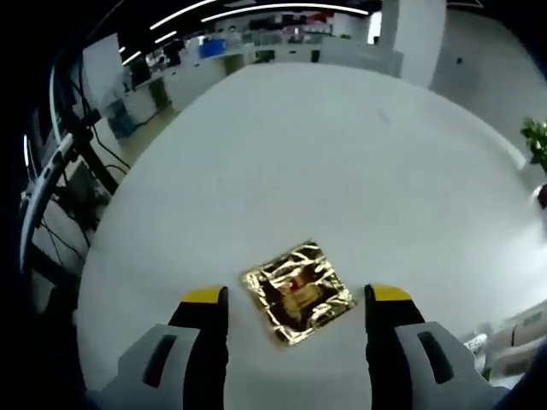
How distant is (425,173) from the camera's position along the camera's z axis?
188 millimetres

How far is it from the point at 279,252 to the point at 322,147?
141 millimetres

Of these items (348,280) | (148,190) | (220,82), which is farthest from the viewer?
(220,82)

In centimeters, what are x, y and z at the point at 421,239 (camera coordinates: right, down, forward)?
(12.4, 2.8, 13.7)

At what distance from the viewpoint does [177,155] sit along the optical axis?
22.0 cm

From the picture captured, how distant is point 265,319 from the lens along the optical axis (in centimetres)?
10.8

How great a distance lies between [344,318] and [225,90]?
518 millimetres

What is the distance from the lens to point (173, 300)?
0.368 feet

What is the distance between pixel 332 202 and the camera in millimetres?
163

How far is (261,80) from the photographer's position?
16.22 inches

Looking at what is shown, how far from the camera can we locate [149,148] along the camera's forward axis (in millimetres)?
245

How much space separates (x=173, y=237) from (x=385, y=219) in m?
0.199

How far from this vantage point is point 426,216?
5.95 inches

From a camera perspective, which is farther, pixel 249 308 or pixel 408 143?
pixel 408 143

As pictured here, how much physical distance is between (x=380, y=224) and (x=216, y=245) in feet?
0.474

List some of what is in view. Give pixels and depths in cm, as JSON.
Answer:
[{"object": "counter", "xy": [342, 154], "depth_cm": 20.5}, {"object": "gold sachet", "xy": [297, 291], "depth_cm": 11.9}]

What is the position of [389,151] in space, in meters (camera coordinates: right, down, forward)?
(0.134, -0.079, 0.210)

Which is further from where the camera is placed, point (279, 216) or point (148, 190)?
point (148, 190)
